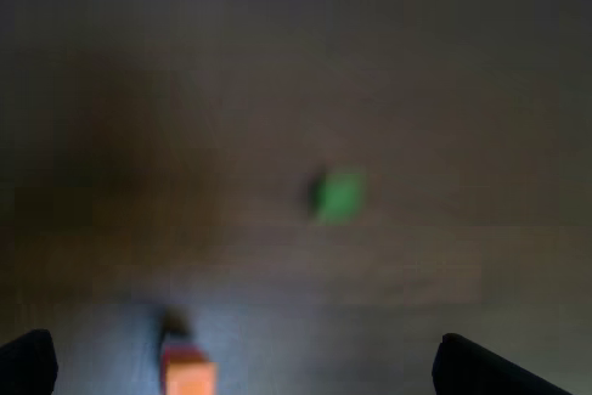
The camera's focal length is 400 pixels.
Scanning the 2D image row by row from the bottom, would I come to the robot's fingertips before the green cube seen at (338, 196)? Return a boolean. true
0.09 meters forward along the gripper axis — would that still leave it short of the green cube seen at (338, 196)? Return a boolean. true
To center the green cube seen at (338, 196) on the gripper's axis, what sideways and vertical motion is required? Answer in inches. right by 2.5 inches, down by 2.0 inches
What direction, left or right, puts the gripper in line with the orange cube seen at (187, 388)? left
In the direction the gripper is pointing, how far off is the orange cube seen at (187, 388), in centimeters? 8.7 centimeters
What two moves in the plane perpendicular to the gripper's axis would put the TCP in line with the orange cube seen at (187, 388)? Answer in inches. left by 1.4 inches, down by 4.7 inches
